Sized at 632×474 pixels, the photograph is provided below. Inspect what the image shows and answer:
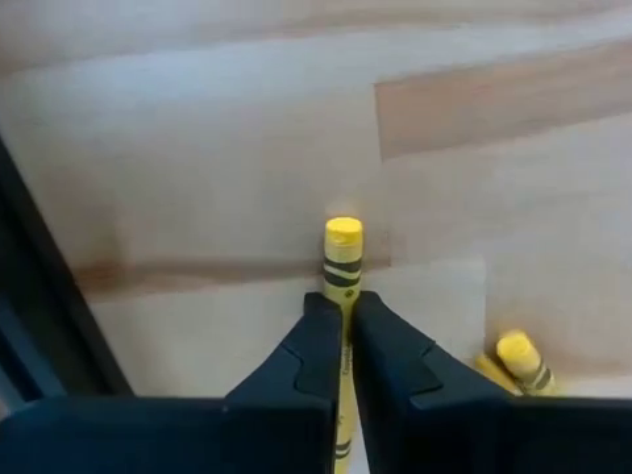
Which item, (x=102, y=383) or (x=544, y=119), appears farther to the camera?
(x=102, y=383)

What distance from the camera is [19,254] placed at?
9.8 cm

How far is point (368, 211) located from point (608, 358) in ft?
0.267

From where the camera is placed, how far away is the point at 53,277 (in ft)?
0.349

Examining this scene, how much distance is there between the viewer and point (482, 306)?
4.39 inches

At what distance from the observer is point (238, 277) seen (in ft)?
0.364

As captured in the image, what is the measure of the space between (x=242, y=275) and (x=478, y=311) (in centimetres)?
6.2

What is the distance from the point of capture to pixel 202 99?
89mm

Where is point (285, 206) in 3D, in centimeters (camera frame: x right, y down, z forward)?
(-0.7, -0.7, 10.0)

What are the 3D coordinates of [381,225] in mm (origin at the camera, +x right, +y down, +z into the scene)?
(15, -3, 101)

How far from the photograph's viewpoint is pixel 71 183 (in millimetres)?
100

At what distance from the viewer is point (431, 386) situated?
0.061m

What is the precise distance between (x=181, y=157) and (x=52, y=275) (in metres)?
0.047

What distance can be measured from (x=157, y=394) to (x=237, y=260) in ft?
0.199

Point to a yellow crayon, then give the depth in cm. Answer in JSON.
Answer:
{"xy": [341, 253], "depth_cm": 9.6}

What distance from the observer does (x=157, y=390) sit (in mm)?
134

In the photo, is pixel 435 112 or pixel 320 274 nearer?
pixel 435 112
